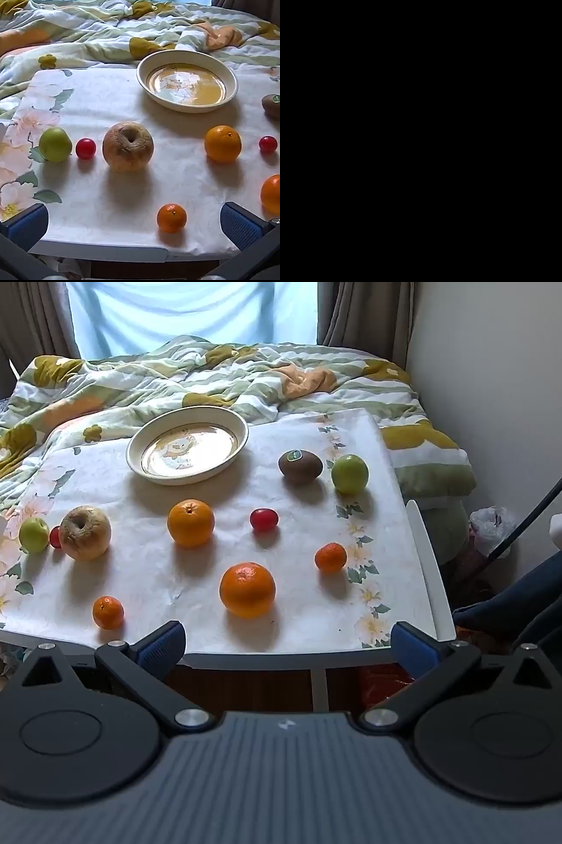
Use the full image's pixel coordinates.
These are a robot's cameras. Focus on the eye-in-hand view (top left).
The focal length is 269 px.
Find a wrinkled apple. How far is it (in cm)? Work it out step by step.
Pixel: (128, 147)
Edge pixels: (102, 147), (154, 147)
Size in pixels = 154 - 102 = 52 px
Physical size ≈ 6.9 cm
Depth = focal length · physical size / size in pixels = 269 · 6.9 / 52 = 35.7 cm
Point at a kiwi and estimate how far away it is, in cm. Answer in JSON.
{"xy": [276, 106], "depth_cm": 43.9}
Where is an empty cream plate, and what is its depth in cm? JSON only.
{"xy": [186, 86], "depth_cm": 51.0}
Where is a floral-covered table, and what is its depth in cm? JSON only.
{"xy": [98, 95], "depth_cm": 49.7}
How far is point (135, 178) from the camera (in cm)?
37.4
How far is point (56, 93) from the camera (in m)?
0.501
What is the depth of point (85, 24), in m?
1.026
